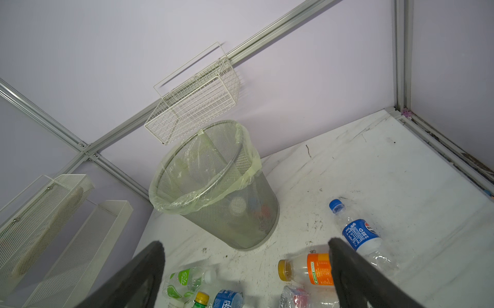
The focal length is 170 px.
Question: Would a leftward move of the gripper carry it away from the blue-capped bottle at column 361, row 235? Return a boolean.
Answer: True

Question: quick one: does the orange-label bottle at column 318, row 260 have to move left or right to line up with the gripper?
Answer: left

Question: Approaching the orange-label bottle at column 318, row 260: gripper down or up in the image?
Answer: down

